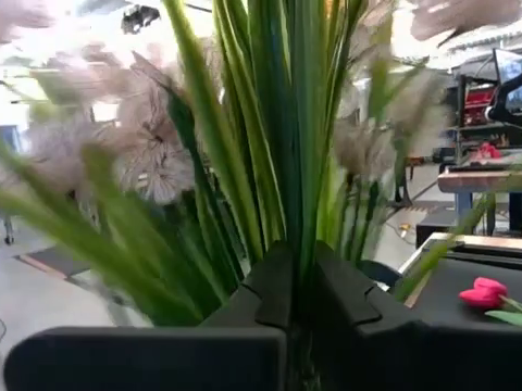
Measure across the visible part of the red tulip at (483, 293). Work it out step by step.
True span: about 4.2 cm
Endpoints: (480, 308), (487, 278)
Apparent span = sqrt((487 - 480)^2 + (308 - 278)^2) = 31 px
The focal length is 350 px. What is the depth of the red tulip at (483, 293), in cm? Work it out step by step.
Distance from the camera = focal length * true span / apparent span = 350 * 4.2 / 31 = 47.4 cm
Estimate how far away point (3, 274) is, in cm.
367.1
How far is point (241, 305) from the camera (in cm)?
6.6
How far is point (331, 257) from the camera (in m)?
0.090
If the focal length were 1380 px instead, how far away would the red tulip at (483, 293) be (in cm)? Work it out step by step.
Distance from the camera = focal length * true span / apparent span = 1380 * 4.2 / 31 = 187.0 cm
